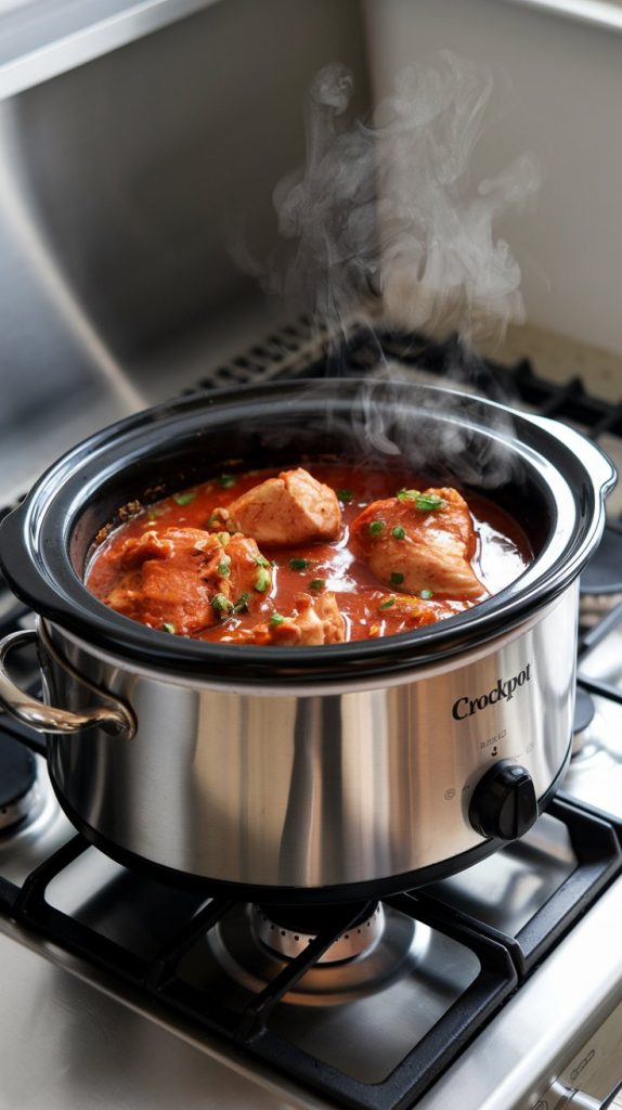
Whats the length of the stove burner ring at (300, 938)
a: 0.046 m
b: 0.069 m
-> b: 0.069 m
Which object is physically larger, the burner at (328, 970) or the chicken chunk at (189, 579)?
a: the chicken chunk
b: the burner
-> b: the burner
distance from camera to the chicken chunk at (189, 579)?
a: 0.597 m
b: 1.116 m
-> b: 1.116 m
